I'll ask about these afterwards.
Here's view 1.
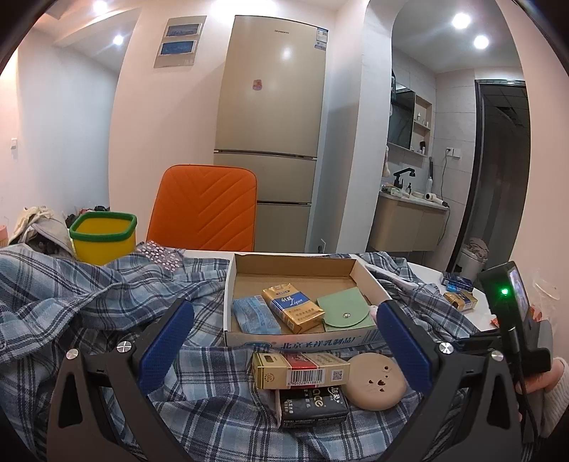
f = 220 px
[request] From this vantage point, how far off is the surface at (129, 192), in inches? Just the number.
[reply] 53
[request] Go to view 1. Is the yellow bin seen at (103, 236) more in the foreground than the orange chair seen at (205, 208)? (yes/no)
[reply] Yes.
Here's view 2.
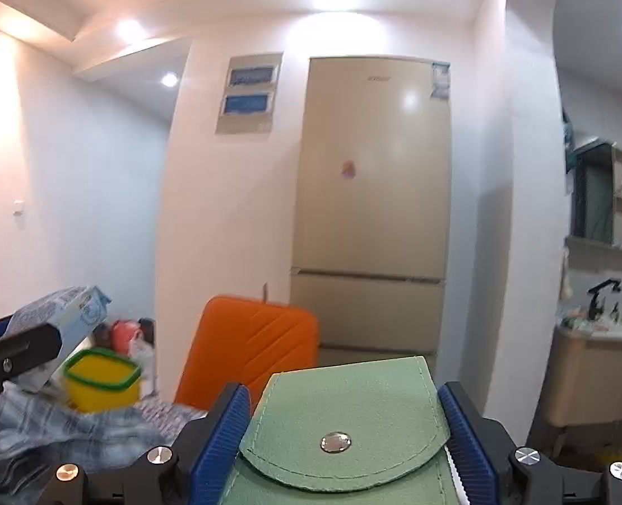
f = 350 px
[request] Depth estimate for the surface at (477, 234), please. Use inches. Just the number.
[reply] 59
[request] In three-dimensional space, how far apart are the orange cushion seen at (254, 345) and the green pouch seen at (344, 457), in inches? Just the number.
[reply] 27
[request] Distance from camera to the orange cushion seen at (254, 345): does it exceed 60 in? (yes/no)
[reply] No.
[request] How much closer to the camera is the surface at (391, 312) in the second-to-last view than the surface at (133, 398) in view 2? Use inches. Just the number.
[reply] 15
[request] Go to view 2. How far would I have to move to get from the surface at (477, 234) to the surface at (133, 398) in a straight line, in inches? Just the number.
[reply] 60
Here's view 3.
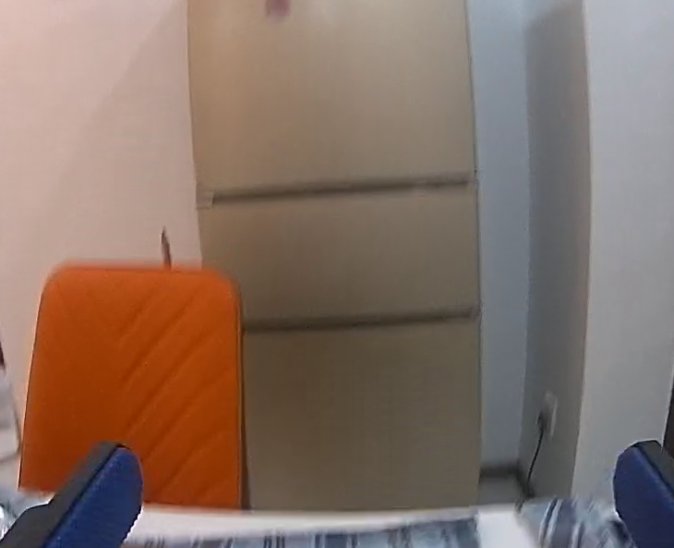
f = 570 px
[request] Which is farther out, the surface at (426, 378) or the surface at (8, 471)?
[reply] surface at (8, 471)
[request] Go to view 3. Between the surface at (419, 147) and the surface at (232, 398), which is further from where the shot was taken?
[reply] surface at (419, 147)
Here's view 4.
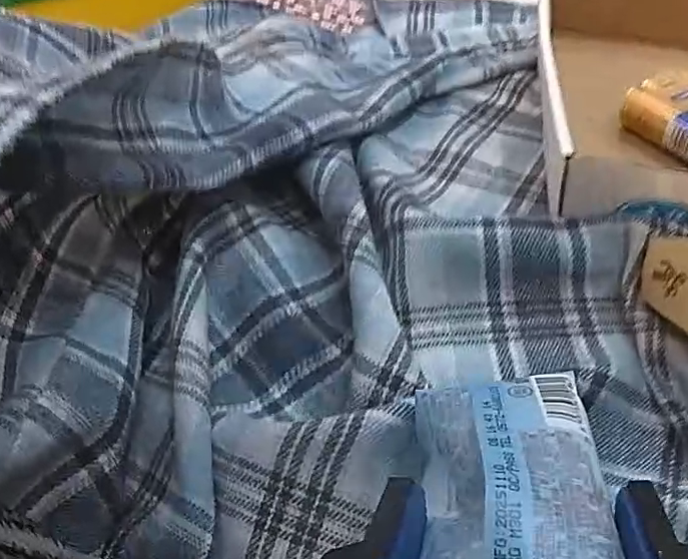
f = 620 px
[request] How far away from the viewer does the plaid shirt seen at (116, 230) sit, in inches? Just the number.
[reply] 9
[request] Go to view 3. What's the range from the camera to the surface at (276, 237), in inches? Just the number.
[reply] 41
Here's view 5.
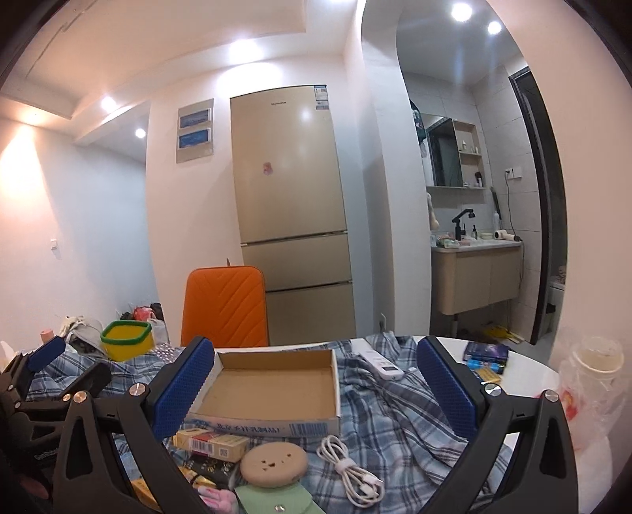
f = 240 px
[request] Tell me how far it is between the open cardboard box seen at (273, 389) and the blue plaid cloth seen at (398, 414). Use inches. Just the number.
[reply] 9
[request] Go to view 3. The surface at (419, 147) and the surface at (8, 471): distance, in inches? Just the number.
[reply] 73
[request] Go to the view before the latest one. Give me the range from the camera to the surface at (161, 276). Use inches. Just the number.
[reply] 9
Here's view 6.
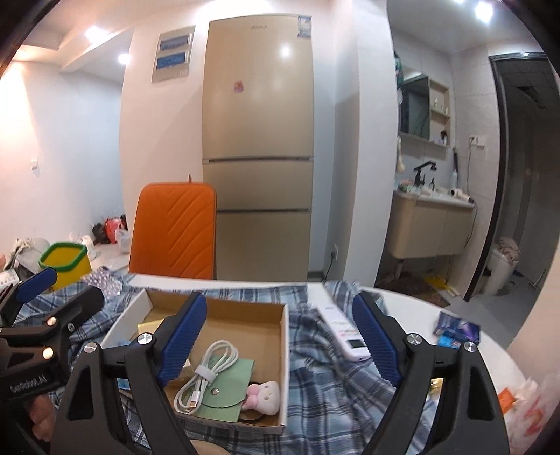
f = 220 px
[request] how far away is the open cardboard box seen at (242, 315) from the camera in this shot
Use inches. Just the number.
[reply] 12
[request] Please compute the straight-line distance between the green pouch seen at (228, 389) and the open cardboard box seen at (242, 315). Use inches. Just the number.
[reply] 5
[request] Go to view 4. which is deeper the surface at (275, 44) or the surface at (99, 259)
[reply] surface at (275, 44)
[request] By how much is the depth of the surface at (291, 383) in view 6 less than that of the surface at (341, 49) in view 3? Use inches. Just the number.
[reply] 29
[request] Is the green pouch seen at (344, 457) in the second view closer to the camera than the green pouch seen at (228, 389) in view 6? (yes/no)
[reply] Yes.
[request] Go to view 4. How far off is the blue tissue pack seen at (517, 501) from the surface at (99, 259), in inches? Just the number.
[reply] 6
